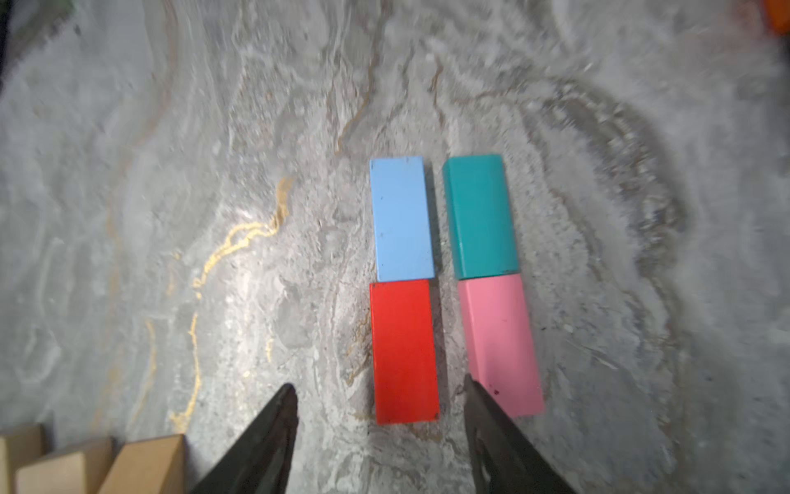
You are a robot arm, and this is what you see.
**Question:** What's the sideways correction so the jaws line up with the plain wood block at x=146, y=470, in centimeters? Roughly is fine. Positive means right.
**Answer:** -10

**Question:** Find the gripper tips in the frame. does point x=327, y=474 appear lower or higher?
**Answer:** lower

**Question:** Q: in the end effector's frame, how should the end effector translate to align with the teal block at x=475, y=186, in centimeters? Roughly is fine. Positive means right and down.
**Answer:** (5, -5)

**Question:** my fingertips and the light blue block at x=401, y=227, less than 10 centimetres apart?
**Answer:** yes

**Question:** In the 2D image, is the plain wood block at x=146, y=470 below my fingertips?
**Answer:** yes

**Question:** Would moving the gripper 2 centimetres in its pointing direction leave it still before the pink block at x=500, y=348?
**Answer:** yes

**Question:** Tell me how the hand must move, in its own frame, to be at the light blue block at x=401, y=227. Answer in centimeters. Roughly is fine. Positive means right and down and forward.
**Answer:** (1, -3, 6)

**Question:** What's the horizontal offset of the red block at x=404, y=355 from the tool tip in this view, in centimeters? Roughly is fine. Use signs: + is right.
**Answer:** 1

